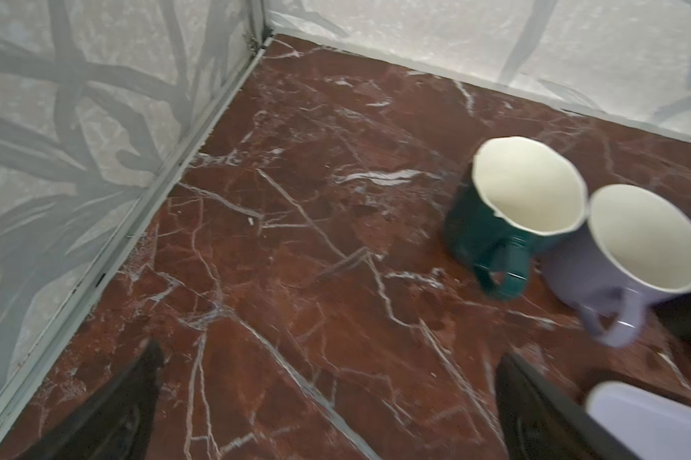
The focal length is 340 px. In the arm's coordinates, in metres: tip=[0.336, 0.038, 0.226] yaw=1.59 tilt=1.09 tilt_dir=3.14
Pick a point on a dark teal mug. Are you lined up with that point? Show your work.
Dark teal mug: at (520, 201)
Where the gripper would land, going straight down: (316, 417)
Gap right in the picture ≈ 0.178 m
Gap up in the picture ≈ 0.149 m
Picture right, in the arm's axes = (cos(yaw), sin(yaw)) = (cos(1.59), sin(1.59)) = (-0.019, 1.000)
Picture up, in the arm's axes = (-sin(yaw), cos(yaw)) = (-1.000, -0.019)
Move = gap right * picture right + gap up * picture up = 0.178 * (-0.019, 1.000) + 0.149 * (-1.000, -0.019) = (-0.152, 0.175) m
New position = tip + move = (0.336, 0.038) + (-0.152, 0.175) = (0.184, 0.213) m
Distance to move = sqrt((-0.152)^2 + 0.175^2) = 0.232 m
Lined up (within 0.02 m)? 0.232 >= 0.02, so no
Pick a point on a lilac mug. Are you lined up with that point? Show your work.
Lilac mug: at (635, 258)
Where the gripper would land, going straight down: (316, 417)
Gap right in the picture ≈ 0.286 m
Gap up in the picture ≈ 0.111 m
Picture right, in the arm's axes = (cos(yaw), sin(yaw)) = (cos(1.59), sin(1.59)) = (-0.019, 1.000)
Picture up, in the arm's axes = (-sin(yaw), cos(yaw)) = (-1.000, -0.019)
Move = gap right * picture right + gap up * picture up = 0.286 * (-0.019, 1.000) + 0.111 * (-1.000, -0.019) = (-0.116, 0.284) m
New position = tip + move = (0.336, 0.038) + (-0.116, 0.284) = (0.220, 0.322) m
Distance to move = sqrt((-0.116)^2 + 0.284^2) = 0.307 m
Lined up (within 0.02 m)? 0.307 >= 0.02, so no
